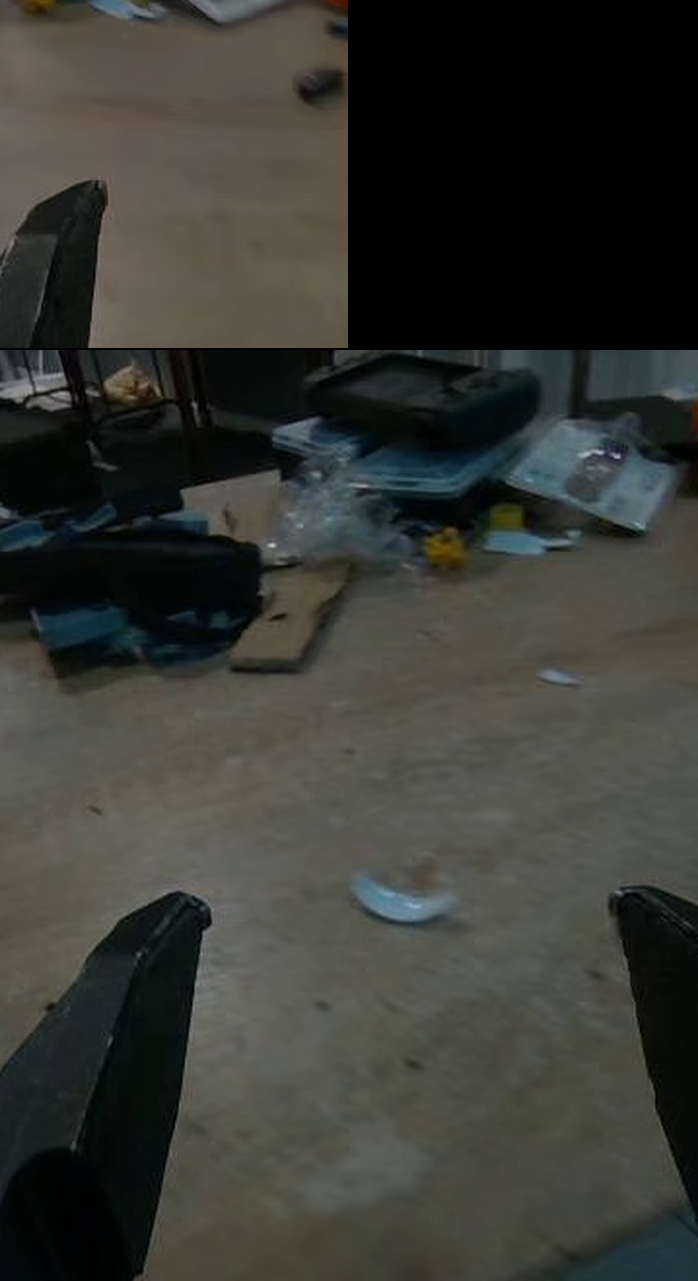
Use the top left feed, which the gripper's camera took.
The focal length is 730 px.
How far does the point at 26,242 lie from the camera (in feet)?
0.297

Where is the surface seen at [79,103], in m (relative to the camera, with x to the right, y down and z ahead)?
(-0.051, -0.039, 0.405)

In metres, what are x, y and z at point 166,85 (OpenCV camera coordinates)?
(-0.004, -0.052, 0.427)

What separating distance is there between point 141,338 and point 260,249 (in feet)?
0.220

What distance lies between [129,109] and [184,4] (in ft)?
0.549

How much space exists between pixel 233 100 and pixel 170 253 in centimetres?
14.0

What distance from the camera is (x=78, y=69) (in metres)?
0.444

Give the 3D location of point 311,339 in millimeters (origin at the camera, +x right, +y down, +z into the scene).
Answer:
(48, 57, 260)

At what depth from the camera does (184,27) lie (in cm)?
50.3

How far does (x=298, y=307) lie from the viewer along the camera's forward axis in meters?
0.274

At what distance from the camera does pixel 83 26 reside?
19.76 inches

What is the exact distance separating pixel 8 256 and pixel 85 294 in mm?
16

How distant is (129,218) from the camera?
31.9 centimetres

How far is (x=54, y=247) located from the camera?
0.089m

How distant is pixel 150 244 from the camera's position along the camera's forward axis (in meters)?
0.305

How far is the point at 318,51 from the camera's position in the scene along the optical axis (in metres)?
0.476
